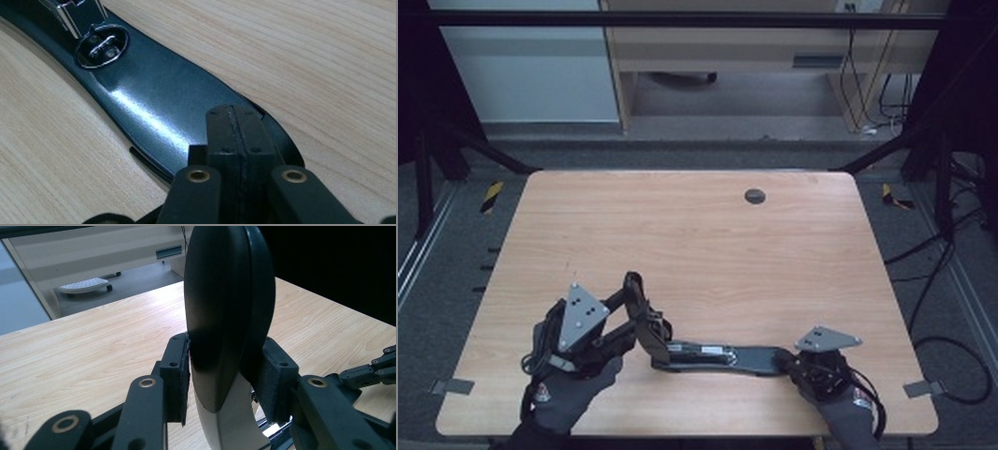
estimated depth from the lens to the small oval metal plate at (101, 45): 142 mm.
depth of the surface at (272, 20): 163 mm.
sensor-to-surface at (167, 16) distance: 172 mm.
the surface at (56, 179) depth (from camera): 129 mm.
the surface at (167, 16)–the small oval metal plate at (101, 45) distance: 48 mm.
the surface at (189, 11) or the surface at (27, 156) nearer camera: The surface at (27, 156).
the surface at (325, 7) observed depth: 165 mm.
